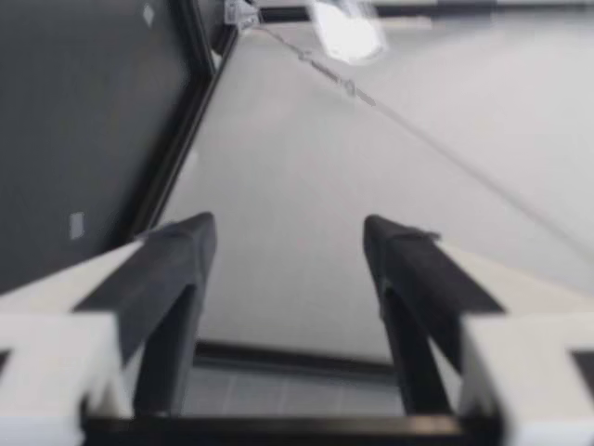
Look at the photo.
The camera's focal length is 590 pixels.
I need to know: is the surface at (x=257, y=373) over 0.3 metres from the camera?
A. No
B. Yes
B

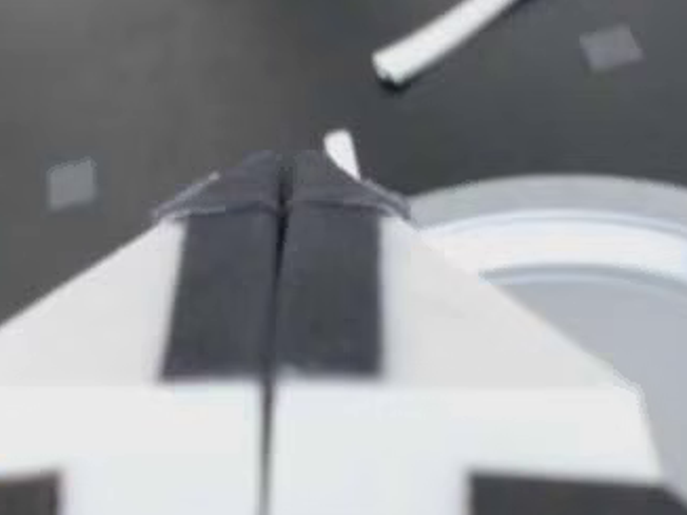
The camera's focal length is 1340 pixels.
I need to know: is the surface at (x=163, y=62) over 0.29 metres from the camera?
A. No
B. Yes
B

